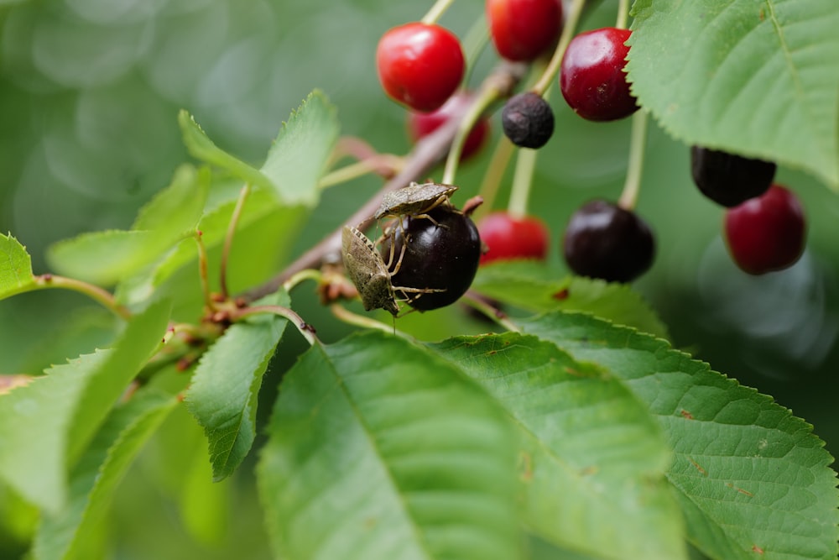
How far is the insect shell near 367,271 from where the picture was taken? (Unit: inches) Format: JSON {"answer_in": 7}
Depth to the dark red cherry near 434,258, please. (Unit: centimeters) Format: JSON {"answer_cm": 16}
